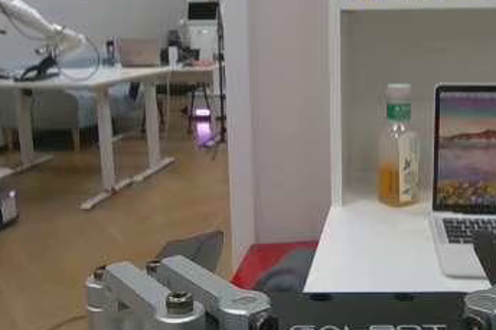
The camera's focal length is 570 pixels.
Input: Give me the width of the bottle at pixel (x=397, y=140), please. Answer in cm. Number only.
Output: 6.4
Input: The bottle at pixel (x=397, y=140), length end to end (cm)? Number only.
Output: 20.0
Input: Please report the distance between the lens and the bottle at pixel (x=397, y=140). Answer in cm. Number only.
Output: 92.7
